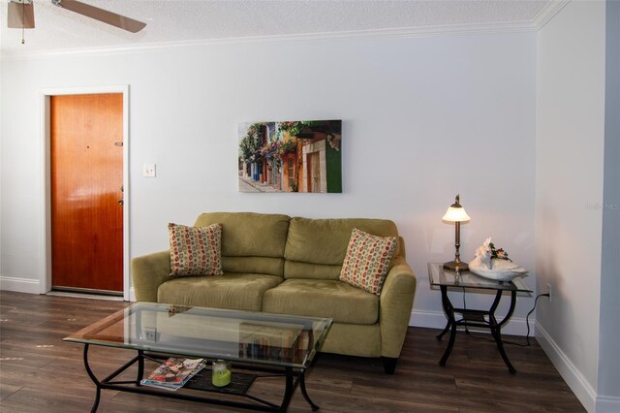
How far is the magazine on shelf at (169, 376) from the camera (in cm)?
215.4
